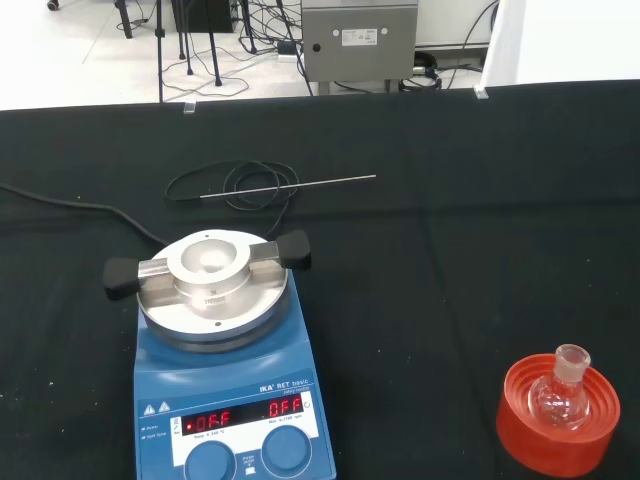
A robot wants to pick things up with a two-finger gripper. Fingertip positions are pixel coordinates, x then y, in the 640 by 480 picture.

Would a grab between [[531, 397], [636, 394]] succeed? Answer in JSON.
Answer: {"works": false, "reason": "slips"}

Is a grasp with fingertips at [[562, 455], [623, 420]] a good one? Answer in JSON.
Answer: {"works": false, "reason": "finger_hits_object"}

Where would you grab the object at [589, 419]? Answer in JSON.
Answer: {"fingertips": [[549, 351], [622, 444]]}

